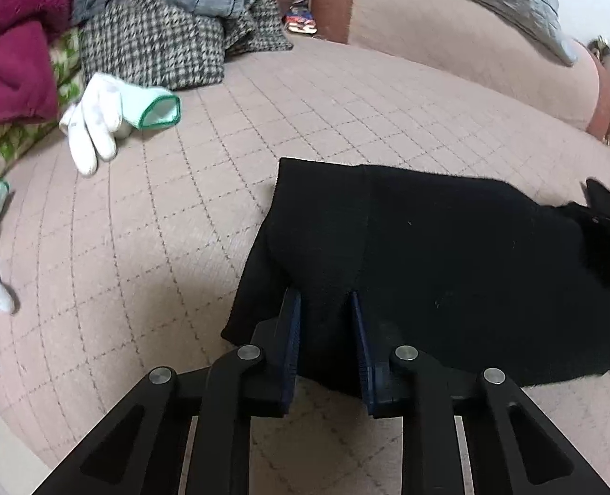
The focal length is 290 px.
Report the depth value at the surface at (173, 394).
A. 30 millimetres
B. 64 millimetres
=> B
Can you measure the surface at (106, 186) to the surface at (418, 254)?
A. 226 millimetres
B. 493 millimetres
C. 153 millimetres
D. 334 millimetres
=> A
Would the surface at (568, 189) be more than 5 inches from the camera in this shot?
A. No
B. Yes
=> B
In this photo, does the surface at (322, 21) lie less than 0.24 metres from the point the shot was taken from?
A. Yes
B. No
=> B
